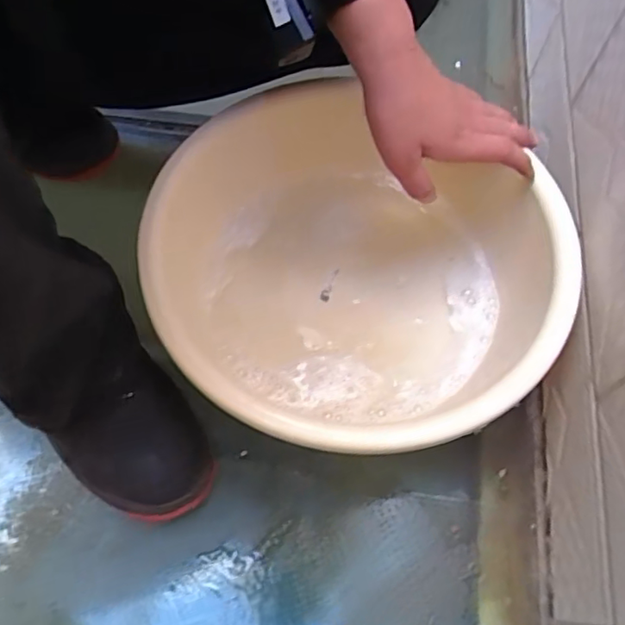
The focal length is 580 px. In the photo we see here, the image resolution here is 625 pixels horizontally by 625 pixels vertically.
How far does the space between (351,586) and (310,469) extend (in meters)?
0.093

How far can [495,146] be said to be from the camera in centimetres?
44.8

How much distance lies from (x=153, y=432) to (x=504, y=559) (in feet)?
0.957

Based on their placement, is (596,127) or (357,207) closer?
(596,127)

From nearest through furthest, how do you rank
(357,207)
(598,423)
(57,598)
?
(598,423) → (57,598) → (357,207)

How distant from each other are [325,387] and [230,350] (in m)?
0.090

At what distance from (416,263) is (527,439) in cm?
18.7

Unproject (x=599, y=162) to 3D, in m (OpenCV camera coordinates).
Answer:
(0.227, -0.119, 0.456)

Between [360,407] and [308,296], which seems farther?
[308,296]

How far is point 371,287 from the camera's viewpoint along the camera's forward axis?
0.554 meters

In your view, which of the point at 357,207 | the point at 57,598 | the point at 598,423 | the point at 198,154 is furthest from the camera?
the point at 357,207

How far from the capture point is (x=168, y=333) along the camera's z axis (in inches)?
16.26

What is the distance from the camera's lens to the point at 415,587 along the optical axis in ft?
1.473

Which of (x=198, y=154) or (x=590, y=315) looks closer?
(x=590, y=315)

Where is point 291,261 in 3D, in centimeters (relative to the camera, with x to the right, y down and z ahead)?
(-2.0, -4.9, 56.1)

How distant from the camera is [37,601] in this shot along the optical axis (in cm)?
44.2

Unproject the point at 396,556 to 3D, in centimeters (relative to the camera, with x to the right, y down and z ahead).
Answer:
(6.6, 19.1, 45.9)

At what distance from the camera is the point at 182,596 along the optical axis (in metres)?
0.444

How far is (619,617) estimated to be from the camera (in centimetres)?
34.8

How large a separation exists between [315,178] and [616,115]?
272mm

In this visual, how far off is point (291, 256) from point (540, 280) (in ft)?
0.746

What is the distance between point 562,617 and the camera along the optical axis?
0.418 meters

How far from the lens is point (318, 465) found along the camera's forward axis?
489 mm
